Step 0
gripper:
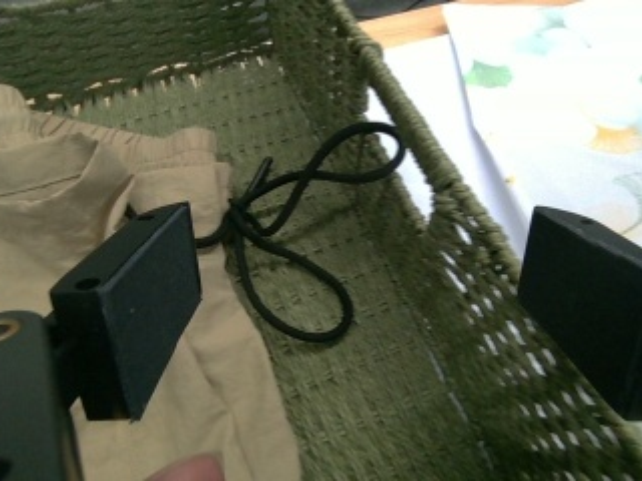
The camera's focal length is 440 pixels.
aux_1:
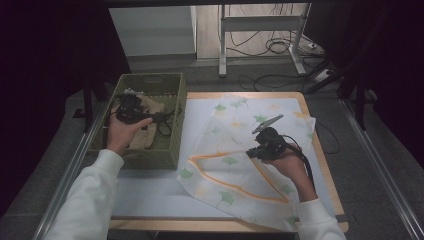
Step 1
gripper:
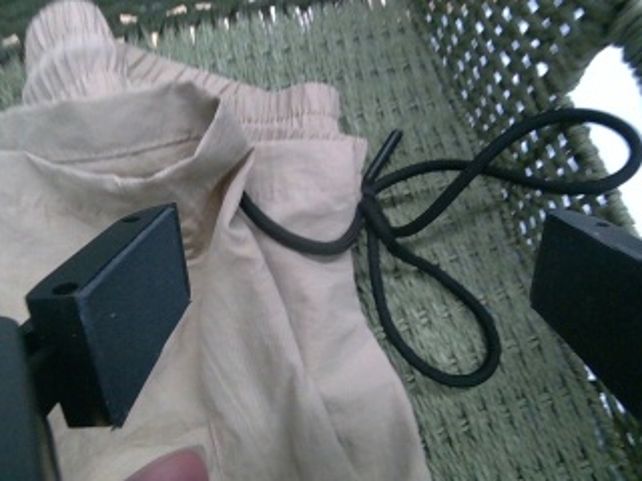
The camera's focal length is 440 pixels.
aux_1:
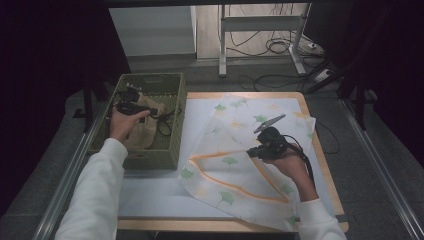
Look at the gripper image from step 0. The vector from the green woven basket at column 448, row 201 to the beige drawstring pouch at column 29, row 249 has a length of twenty-one centimetres.
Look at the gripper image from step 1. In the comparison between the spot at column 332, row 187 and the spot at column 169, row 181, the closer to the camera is the spot at column 169, row 181.
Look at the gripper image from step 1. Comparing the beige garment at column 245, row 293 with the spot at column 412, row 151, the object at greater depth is the spot at column 412, row 151.
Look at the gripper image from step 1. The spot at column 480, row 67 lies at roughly twenty-two centimetres from the camera.
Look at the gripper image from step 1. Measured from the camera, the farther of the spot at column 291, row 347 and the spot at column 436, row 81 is the spot at column 436, row 81.
